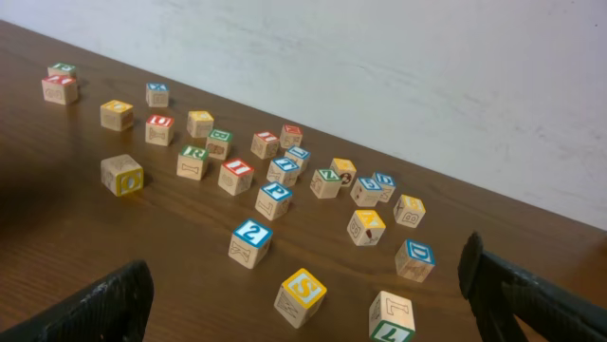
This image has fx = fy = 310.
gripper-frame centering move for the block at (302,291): right: 0.1 centimetres, down: 12.5 centimetres
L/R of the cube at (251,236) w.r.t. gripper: left
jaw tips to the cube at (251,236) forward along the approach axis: 16.5 centimetres
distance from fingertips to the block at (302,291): 17.1 centimetres
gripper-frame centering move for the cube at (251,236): left: 4.6 centimetres, down: 10.5 centimetres
